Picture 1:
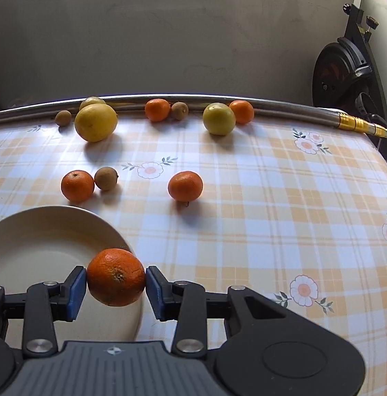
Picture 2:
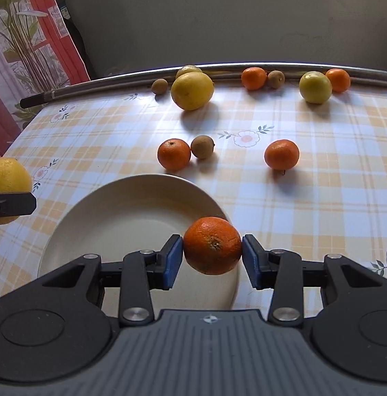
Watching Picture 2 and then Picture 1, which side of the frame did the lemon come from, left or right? right
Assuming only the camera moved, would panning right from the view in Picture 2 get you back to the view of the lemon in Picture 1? yes
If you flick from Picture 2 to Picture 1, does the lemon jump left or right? left
